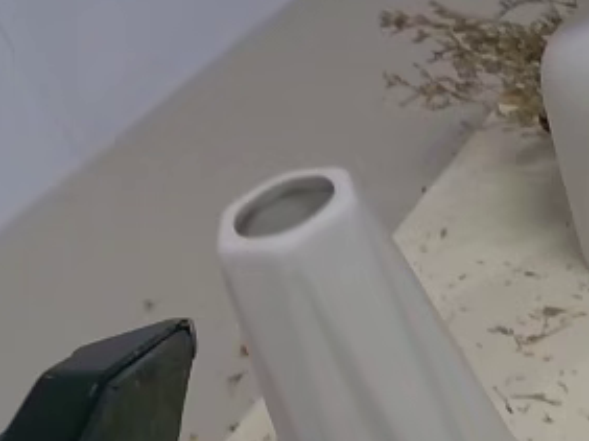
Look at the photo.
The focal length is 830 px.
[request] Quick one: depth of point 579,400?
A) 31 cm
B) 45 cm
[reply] A) 31 cm
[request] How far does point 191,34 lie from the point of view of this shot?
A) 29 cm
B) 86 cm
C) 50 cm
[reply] B) 86 cm
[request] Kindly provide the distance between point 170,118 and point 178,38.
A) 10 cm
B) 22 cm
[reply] A) 10 cm
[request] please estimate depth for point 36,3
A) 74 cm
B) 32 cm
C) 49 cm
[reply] A) 74 cm
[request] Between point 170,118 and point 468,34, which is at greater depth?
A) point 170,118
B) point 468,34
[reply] A) point 170,118
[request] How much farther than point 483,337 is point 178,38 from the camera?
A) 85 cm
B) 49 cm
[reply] B) 49 cm
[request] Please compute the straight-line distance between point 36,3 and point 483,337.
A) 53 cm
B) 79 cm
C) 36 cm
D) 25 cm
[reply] A) 53 cm
